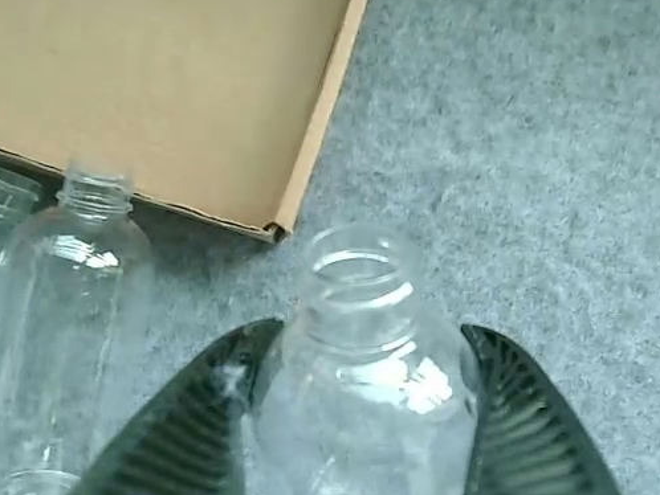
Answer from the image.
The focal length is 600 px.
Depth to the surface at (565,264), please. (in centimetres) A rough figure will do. roughly 24 centimetres
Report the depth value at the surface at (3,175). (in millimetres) roughly 197 millimetres
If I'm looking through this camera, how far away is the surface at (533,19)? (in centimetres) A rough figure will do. roughly 25 centimetres
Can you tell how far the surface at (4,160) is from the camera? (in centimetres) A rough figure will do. roughly 21 centimetres
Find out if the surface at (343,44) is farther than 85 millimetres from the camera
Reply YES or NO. YES
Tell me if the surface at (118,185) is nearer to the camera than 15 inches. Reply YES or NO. YES
